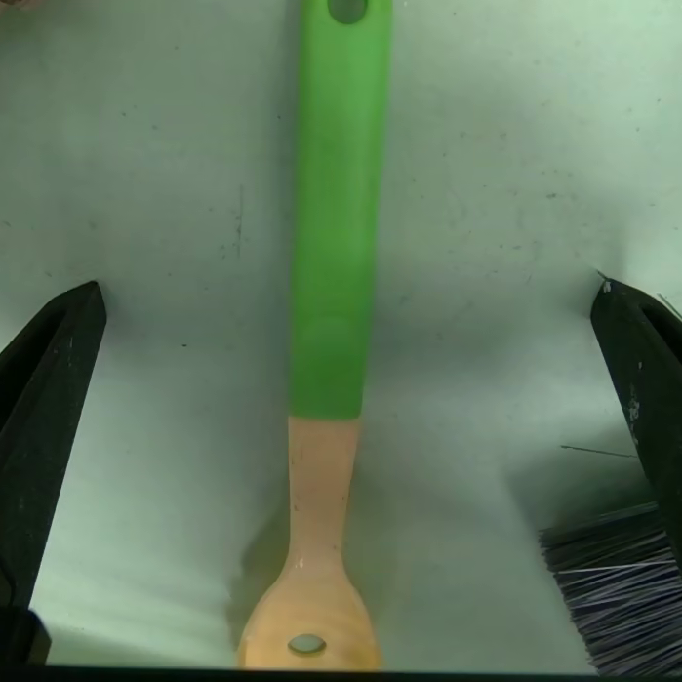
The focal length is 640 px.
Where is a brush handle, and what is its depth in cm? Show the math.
Position in the image: (344, 51)
Endpoints: (296, 196), (378, 200)
Size in pixels = √((378 - 296)² + (200 - 196)²) = 82 px
True size ≈ 1.3 cm
Distance = focal length · true size / size in pixels = 640 · 1.3 / 82 = 10.1 cm
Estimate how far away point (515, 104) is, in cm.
10.8
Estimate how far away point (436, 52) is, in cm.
10.4
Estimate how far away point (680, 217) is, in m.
0.115
